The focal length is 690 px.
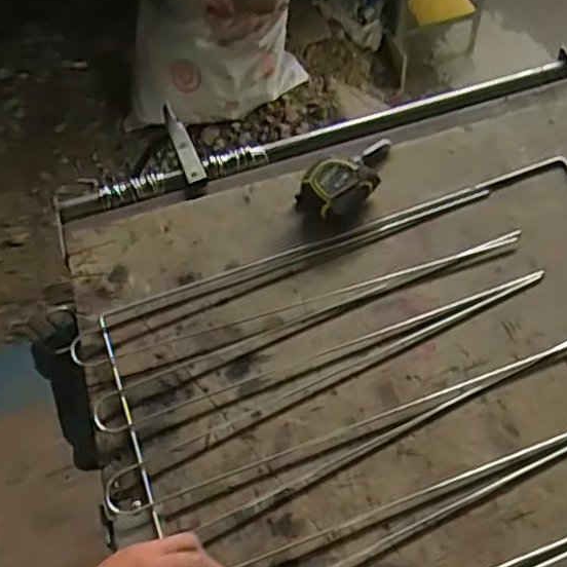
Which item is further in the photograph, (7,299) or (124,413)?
(7,299)

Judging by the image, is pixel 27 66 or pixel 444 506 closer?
pixel 444 506

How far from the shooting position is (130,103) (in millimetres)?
2251

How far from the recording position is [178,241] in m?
0.799

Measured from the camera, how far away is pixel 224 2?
1.930 meters

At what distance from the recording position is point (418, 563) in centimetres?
58.2

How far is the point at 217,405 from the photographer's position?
26.71 inches

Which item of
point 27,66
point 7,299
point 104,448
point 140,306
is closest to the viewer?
point 104,448

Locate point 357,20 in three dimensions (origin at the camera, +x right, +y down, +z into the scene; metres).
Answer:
(0.267, -0.932, 2.515)

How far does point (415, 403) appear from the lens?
0.662 metres

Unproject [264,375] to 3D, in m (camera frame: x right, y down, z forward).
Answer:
(-0.019, 0.094, 0.694)

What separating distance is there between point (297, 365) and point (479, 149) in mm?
355

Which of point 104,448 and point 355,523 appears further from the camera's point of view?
point 104,448

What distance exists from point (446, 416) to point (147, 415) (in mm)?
295

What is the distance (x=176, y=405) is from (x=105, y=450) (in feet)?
0.266

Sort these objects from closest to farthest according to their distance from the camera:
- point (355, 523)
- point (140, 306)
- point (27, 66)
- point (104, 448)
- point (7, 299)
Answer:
point (355, 523)
point (104, 448)
point (140, 306)
point (7, 299)
point (27, 66)

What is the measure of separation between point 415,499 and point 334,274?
0.260 metres

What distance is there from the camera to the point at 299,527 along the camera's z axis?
1.994 feet

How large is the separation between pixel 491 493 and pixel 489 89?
0.557m

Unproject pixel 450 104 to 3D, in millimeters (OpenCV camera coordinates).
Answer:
(221, -235, 918)

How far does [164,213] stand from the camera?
0.822 metres

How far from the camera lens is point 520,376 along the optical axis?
2.195ft

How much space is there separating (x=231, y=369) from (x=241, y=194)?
236mm
